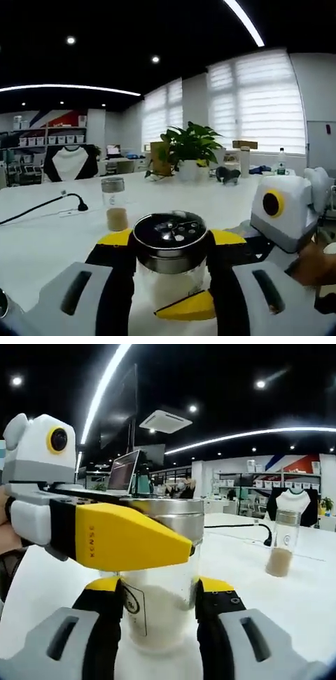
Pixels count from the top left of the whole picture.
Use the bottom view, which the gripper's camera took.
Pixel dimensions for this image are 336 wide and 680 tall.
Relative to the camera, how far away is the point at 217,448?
522.8cm

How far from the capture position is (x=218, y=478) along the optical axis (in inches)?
214.10

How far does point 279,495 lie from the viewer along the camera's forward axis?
3.052 ft

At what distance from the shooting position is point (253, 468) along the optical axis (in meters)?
4.423

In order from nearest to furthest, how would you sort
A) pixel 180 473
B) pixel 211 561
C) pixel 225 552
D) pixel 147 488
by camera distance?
pixel 211 561
pixel 225 552
pixel 147 488
pixel 180 473

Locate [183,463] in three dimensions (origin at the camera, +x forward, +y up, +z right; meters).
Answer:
(5.508, 1.882, 0.596)

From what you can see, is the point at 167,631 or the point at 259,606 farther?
the point at 259,606

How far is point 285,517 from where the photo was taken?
0.647 feet

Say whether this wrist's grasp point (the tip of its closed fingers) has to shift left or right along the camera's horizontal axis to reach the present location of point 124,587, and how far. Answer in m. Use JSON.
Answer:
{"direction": "left", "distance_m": 0.031}

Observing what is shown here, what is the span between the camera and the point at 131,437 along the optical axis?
0.836 metres

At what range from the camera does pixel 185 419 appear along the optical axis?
2.730 meters

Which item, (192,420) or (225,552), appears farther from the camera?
(192,420)

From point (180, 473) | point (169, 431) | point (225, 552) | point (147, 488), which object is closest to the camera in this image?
point (225, 552)

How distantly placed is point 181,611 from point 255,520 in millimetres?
426

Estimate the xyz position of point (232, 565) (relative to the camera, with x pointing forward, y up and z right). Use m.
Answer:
(0.271, -0.110, 0.135)

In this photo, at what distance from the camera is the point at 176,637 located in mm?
83

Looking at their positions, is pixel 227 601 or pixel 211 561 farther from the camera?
pixel 211 561

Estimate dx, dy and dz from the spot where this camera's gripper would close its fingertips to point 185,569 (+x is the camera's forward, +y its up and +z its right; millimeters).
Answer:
(-51, 24, 6)

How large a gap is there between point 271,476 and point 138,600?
17.892ft

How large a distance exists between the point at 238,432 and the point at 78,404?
13.859ft

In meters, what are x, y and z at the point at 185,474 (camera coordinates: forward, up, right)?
(5.530, 1.433, 0.665)

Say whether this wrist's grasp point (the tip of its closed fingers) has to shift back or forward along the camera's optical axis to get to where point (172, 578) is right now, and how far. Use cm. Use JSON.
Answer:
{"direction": "back", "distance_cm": 5.4}

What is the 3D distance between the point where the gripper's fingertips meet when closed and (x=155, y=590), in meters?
0.057

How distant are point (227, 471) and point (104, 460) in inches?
186.11

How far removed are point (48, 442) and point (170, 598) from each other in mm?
151

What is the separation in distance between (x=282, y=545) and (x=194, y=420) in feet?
12.276

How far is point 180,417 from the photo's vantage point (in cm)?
267.0
